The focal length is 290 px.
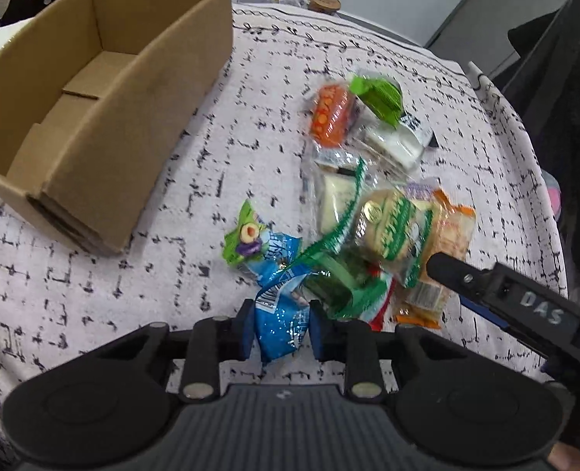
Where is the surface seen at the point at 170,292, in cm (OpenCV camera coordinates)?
(-7.4, 3.5, 16.4)

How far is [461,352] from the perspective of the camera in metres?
0.072

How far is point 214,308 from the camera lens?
0.167 meters

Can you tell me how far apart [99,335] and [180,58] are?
17.6 cm

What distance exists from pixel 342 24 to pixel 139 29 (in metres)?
0.252

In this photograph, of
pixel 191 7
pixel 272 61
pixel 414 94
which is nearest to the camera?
pixel 191 7

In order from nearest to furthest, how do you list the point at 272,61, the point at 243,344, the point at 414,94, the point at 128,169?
1. the point at 243,344
2. the point at 128,169
3. the point at 272,61
4. the point at 414,94

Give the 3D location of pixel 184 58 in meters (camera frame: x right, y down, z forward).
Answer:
(-0.063, -0.108, 0.142)

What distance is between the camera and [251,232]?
168 mm

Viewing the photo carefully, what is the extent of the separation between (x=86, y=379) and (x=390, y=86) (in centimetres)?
24.9

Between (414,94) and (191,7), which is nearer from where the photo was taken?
(191,7)

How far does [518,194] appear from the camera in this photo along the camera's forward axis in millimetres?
285

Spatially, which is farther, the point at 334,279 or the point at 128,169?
the point at 334,279

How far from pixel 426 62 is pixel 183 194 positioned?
1.196 ft

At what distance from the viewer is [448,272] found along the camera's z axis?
13.5cm

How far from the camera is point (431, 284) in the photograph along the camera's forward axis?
191 millimetres

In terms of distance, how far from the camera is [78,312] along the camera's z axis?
142 mm

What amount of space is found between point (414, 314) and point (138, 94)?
23.0 centimetres

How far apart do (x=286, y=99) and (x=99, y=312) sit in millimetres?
230

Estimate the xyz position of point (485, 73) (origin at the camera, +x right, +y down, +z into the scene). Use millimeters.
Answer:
(738, -609, 758)

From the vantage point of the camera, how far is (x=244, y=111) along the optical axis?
0.735ft

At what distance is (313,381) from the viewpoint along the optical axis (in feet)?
0.556
